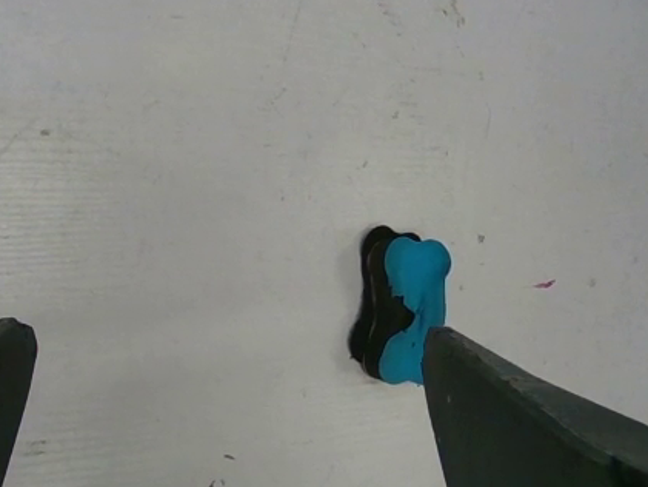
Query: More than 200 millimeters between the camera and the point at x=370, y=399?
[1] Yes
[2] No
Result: 1
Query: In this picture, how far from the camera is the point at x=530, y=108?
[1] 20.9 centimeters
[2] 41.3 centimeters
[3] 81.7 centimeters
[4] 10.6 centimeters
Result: 2
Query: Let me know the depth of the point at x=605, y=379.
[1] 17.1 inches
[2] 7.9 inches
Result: 1
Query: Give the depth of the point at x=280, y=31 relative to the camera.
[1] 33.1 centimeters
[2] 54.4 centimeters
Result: 1
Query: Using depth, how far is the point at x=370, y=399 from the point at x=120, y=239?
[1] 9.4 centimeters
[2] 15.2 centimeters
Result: 2
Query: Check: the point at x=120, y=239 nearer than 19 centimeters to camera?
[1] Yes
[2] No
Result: 2
